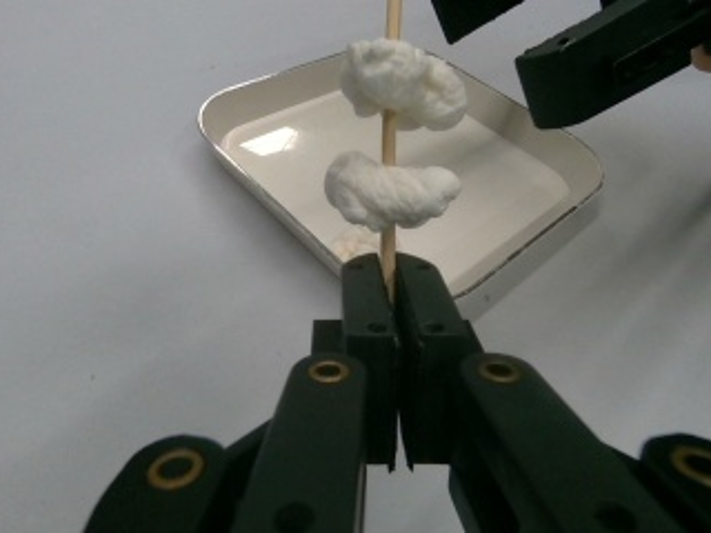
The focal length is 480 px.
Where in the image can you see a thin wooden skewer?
(392, 229)

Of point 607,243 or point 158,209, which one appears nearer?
point 158,209

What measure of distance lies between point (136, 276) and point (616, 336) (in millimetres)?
183

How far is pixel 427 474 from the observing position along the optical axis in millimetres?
143

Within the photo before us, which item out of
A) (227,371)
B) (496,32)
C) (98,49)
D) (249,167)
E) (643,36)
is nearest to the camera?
(643,36)

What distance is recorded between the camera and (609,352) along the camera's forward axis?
0.184 metres

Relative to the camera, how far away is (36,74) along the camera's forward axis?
0.246 meters

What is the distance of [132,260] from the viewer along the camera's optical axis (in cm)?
17.9

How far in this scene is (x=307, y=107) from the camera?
10.10 inches

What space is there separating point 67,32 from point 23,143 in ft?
0.358

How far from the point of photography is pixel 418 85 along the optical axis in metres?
0.083

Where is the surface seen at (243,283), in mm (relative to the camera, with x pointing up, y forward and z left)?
(-6, 180, 42)

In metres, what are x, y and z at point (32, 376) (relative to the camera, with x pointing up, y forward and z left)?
(-0.034, 0.145, 0.101)

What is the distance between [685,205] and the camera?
0.824ft

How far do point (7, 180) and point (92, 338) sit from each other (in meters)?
0.093

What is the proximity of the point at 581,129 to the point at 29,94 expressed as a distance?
301 mm

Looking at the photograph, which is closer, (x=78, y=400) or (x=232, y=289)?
(x=78, y=400)

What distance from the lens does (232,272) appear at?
182 mm
